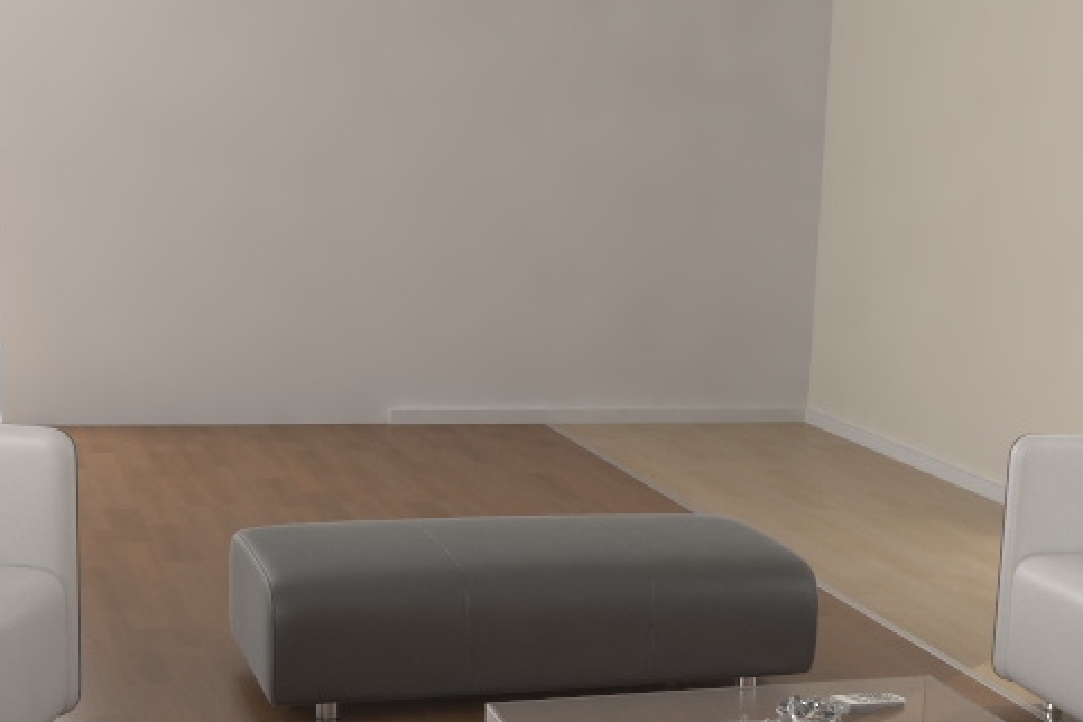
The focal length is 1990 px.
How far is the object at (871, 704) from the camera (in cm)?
370.3
